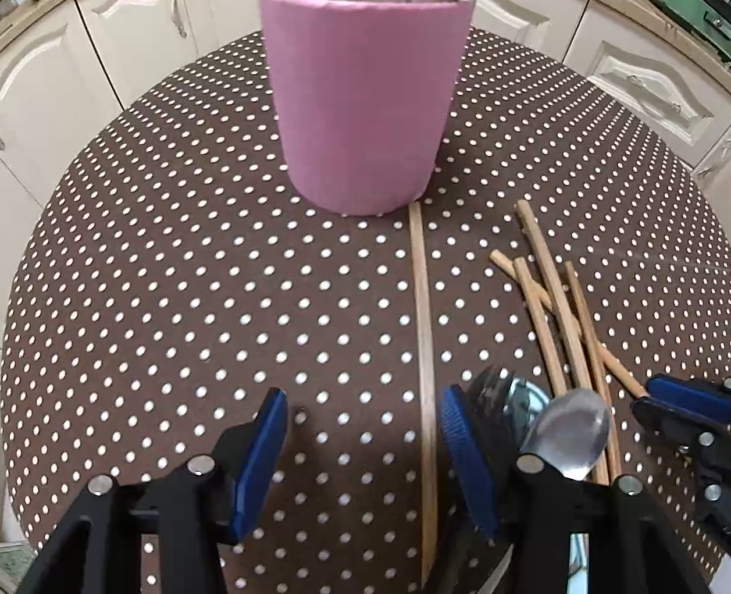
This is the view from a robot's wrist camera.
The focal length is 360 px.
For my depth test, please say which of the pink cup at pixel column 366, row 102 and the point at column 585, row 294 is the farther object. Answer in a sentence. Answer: Comparing the point at column 585, row 294 and the pink cup at pixel column 366, row 102, the more distant object is the point at column 585, row 294.
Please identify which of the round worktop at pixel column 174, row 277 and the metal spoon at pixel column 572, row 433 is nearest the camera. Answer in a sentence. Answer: In the depth comparison of the round worktop at pixel column 174, row 277 and the metal spoon at pixel column 572, row 433, the closer one is the metal spoon.
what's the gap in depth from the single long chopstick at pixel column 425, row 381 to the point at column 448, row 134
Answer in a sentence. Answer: Compared with the single long chopstick at pixel column 425, row 381, the point at column 448, row 134 is farther from the lens by 0.061 meters.
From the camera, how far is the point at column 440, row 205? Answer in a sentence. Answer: The point at column 440, row 205 lies at roughly 0.179 meters from the camera.
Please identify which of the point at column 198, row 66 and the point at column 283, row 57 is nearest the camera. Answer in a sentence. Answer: Of the point at column 198, row 66 and the point at column 283, row 57, the camera is closer to the point at column 283, row 57.
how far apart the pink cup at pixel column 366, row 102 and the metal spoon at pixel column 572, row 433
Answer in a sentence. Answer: The distance of the pink cup at pixel column 366, row 102 from the metal spoon at pixel column 572, row 433 is about 0.141 meters.
